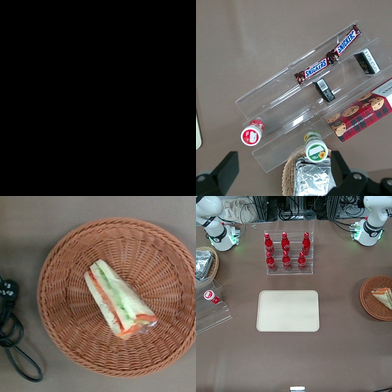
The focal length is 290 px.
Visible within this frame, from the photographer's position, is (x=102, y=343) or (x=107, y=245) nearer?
(x=107, y=245)

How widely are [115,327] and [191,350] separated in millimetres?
197

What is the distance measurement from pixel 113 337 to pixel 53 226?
235 millimetres

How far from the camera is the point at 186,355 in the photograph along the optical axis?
0.556 m

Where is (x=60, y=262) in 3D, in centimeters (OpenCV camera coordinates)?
(-6.5, -5.5, 51.6)

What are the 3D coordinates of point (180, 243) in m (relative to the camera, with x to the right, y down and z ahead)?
(0.136, -0.083, 0.455)

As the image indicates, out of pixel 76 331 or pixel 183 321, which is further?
pixel 76 331

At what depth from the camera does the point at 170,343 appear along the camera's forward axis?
52.3 centimetres

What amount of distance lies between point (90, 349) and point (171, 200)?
312mm

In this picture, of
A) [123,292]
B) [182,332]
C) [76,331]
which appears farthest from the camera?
[76,331]

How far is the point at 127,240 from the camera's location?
1.672 ft

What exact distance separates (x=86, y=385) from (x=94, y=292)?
22.9cm

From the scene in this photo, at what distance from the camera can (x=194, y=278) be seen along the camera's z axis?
466 millimetres

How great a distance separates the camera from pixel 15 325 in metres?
0.592

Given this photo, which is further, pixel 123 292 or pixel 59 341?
pixel 59 341

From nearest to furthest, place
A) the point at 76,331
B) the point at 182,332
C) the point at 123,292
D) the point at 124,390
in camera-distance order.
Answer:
the point at 123,292, the point at 182,332, the point at 76,331, the point at 124,390

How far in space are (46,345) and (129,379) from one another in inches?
7.30

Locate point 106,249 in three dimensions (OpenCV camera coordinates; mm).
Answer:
(17, -81, 523)

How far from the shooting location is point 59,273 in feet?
1.738

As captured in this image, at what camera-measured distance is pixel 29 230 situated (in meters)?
0.548

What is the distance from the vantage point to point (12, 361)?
0.615m

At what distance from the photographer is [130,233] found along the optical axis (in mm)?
489

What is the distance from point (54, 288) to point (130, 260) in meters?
0.147
